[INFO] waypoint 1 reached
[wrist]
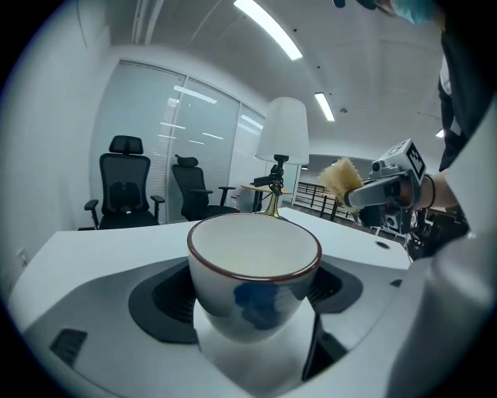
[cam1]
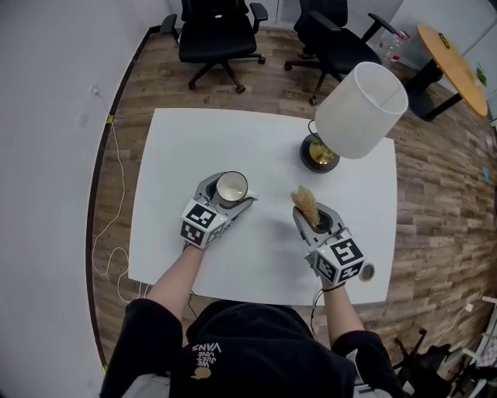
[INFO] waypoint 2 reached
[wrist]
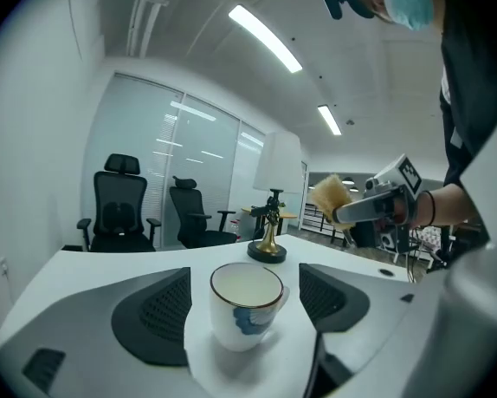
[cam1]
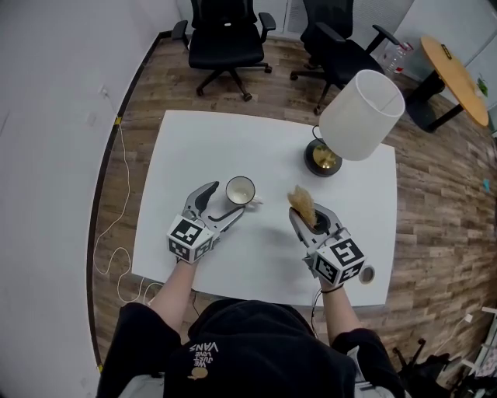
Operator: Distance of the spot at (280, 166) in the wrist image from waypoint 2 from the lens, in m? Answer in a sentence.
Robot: From the lens, the spot at (280, 166) in the wrist image from waypoint 2 is about 0.35 m away.
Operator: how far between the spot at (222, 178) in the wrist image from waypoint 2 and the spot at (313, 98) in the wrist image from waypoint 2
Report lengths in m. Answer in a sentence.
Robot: The distance separating the spot at (222, 178) in the wrist image from waypoint 2 and the spot at (313, 98) in the wrist image from waypoint 2 is roughly 2.98 m.
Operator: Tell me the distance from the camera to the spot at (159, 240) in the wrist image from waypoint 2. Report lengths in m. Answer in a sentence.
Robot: The range from the camera to the spot at (159, 240) in the wrist image from waypoint 2 is 1.60 m.
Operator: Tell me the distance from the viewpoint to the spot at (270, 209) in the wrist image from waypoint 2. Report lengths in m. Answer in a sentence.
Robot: The distance from the camera to the spot at (270, 209) in the wrist image from waypoint 2 comes out to 0.41 m.
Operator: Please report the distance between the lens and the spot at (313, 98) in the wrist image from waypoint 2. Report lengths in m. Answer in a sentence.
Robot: Relative to the camera, the spot at (313, 98) in the wrist image from waypoint 2 sits at a depth of 2.59 m.
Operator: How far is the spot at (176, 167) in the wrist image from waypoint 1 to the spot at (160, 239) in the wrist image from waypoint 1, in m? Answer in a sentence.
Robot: The spot at (176, 167) in the wrist image from waypoint 1 and the spot at (160, 239) in the wrist image from waypoint 1 sit about 1.30 m from each other.
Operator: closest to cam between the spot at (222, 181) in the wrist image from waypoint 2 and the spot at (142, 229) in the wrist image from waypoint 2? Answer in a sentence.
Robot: Comparing the spot at (222, 181) in the wrist image from waypoint 2 and the spot at (142, 229) in the wrist image from waypoint 2, the smaller distance from the camera belongs to the spot at (142, 229) in the wrist image from waypoint 2.
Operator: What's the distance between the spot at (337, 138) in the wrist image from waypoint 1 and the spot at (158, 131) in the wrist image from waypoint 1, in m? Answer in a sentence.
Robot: The vector from the spot at (337, 138) in the wrist image from waypoint 1 to the spot at (158, 131) in the wrist image from waypoint 1 has a length of 4.89 m.
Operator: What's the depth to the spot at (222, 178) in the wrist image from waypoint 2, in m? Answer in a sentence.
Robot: Along the camera's viewing axis, the spot at (222, 178) in the wrist image from waypoint 2 is 2.19 m out.
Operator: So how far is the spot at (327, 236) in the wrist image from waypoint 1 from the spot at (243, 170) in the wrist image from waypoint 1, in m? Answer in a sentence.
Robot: distance from the spot at (327, 236) in the wrist image from waypoint 1 to the spot at (243, 170) in the wrist image from waypoint 1 is roughly 2.20 m
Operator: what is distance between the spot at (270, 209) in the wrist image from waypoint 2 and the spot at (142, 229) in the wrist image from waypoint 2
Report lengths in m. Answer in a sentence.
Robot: Taking depth into account, the spot at (270, 209) in the wrist image from waypoint 2 and the spot at (142, 229) in the wrist image from waypoint 2 are 1.35 m apart.
